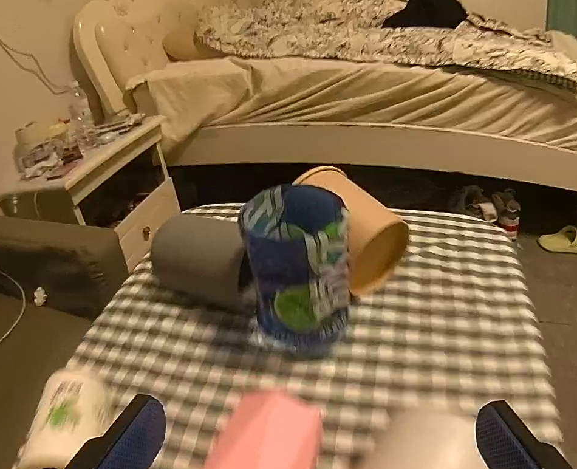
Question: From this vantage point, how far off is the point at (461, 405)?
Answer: ~211mm.

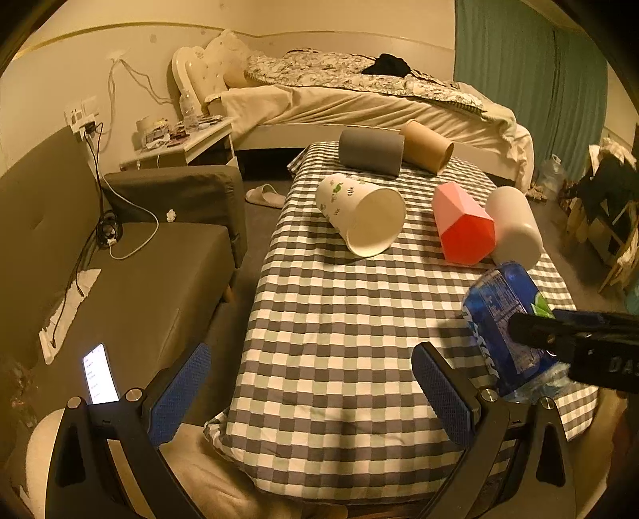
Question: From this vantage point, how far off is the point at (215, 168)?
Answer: ~598mm.

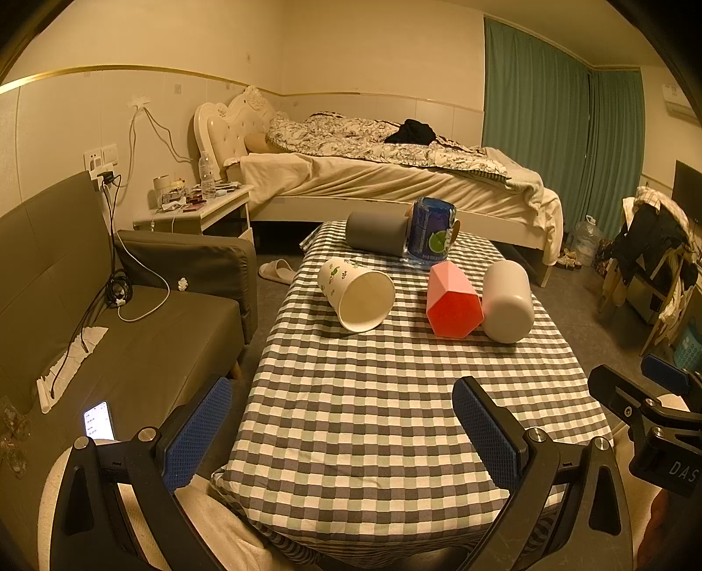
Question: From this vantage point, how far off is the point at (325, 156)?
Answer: ~1306mm.

